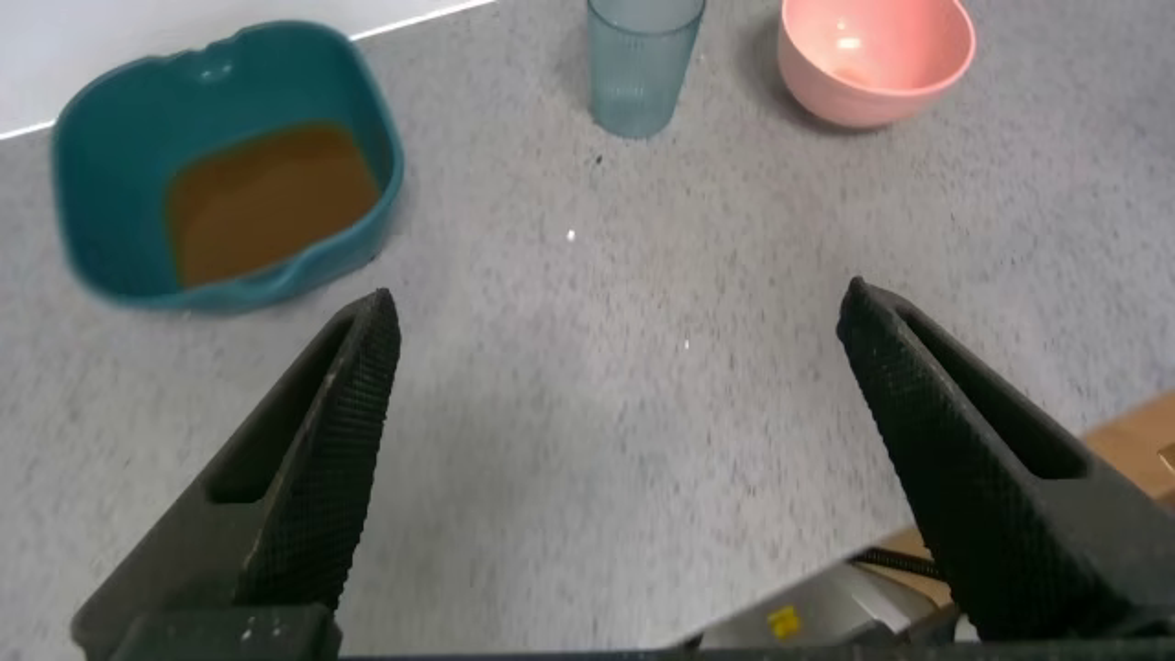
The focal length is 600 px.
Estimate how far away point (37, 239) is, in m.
0.452
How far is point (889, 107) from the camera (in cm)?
44.0
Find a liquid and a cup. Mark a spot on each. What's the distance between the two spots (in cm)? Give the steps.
Liquid: pixel (276, 193), depth: about 46.4 cm
Cup: pixel (643, 65), depth: about 41.6 cm
Offset across the image: about 29.4 cm
Depth offset = 46.4 - 41.6 = 4.8 cm
Total distance = sqrt(offset across the image^2 + depth offset^2) = sqrt(29.4^2 + 4.8^2) = 29.8 cm
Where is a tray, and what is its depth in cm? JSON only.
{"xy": [111, 111], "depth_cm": 41.4}
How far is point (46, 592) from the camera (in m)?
0.351
